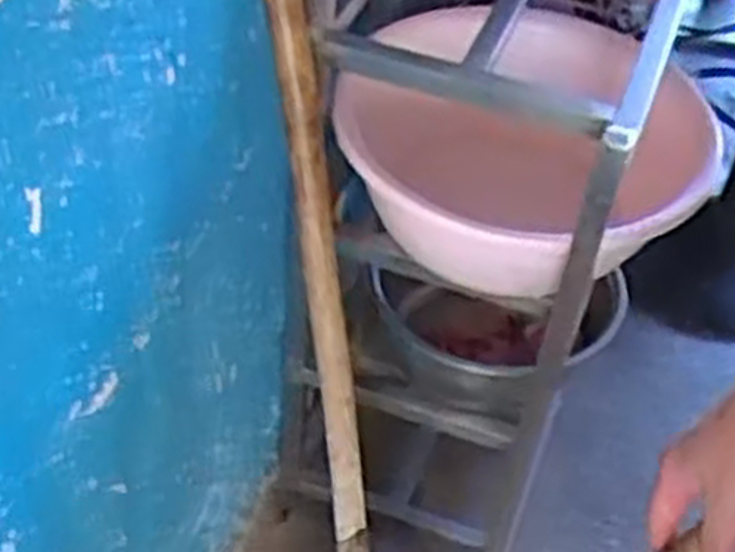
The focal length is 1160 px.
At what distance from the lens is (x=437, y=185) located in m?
1.207

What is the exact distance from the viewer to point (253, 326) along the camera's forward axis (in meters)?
1.193

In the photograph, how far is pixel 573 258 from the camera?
0.946 meters

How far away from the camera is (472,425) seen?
124.2 cm

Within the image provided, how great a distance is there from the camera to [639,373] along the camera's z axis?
1654 millimetres

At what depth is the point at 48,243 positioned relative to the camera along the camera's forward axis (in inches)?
27.70

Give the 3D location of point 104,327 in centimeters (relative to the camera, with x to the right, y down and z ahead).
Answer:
(-18.7, 3.9, 82.0)

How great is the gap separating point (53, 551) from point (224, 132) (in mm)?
369

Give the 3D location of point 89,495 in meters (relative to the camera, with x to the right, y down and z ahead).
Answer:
(-0.212, 0.168, 0.867)

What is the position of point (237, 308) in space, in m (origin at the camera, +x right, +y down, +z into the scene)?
(-0.127, 0.034, 1.131)

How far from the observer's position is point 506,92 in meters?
0.984

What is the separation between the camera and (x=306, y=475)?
1.432 metres

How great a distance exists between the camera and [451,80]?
0.978 meters
